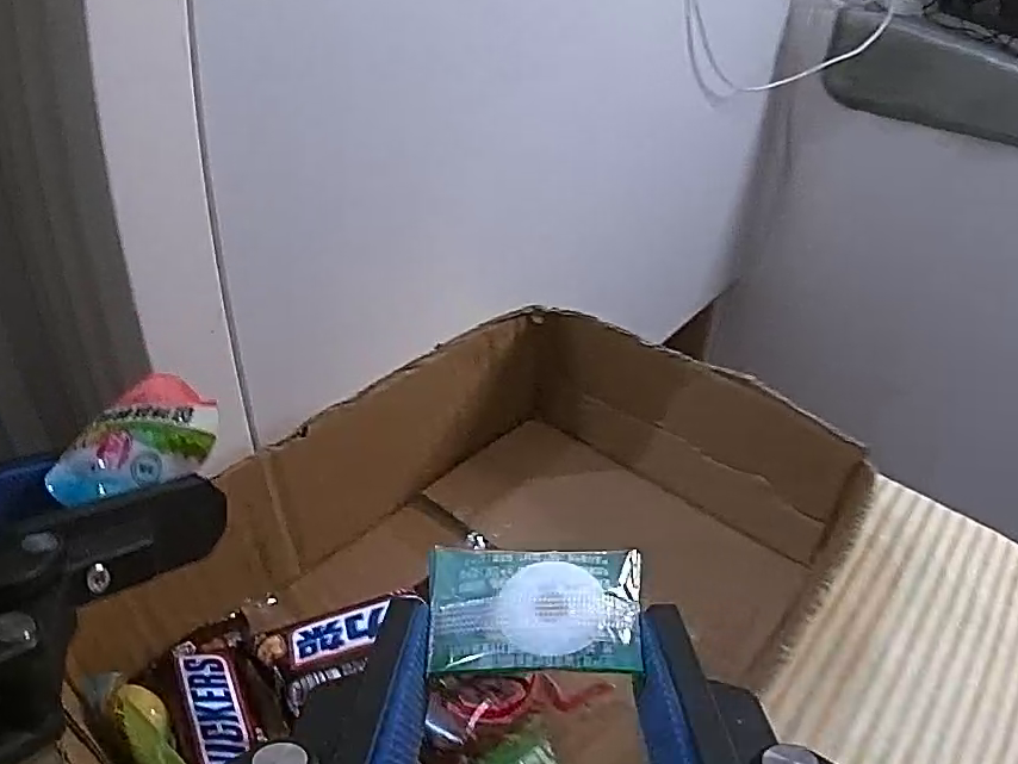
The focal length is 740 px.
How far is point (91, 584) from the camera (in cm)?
10.4
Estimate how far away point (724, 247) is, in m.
0.695
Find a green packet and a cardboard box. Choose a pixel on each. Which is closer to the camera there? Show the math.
Green packet: at (497, 609), depth ~ 11.0 cm
Cardboard box: at (544, 427), depth ~ 33.9 cm
Comparison: 11.0 < 33.9
Closer: green packet
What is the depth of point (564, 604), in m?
0.110
